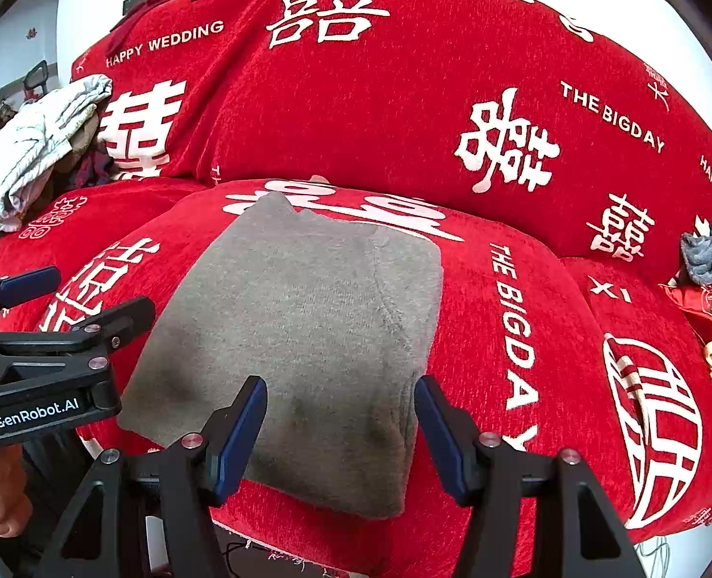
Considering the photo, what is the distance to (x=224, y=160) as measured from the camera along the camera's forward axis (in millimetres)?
569

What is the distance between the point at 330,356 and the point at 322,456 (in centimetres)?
6.2

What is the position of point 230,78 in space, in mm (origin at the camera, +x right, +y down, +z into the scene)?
(-264, -468, 492)

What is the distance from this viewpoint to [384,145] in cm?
48.0

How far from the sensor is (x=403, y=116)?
1.472 feet

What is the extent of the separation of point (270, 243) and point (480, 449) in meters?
0.23

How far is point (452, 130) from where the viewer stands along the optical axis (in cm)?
44.2

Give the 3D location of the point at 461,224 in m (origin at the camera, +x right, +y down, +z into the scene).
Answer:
(0.176, -0.108, 0.471)

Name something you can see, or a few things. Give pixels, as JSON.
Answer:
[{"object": "grey cloth", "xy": [708, 256]}]

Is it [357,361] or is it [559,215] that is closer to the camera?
[357,361]

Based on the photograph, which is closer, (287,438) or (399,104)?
(287,438)

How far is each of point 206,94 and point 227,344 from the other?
2.028ft

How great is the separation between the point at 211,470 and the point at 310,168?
0.56 m

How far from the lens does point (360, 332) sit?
0.630 feet

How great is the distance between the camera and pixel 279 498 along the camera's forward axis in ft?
0.55

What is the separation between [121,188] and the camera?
50.9cm

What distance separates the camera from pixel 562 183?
0.44 m

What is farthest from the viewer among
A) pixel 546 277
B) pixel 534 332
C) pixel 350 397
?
pixel 546 277
